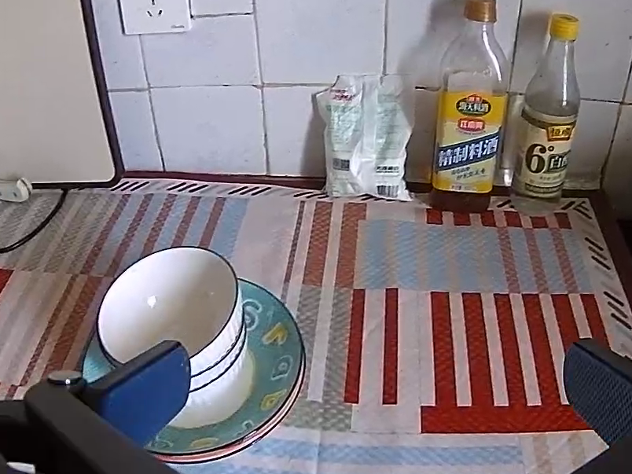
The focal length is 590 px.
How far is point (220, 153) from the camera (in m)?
0.761
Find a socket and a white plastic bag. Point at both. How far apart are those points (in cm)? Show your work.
Socket: pixel (155, 4), depth ≈ 62.5 cm
White plastic bag: pixel (369, 114), depth ≈ 69.7 cm
Difference in the image plane ≈ 28.2 cm
Depth difference = 69.7 - 62.5 = 7.2 cm
Straight-line distance = √(difference in the image plane² + depth difference²) = √(28.2² + 7.2²) = 29.1 cm
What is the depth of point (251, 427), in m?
0.444
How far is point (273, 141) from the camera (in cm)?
75.0
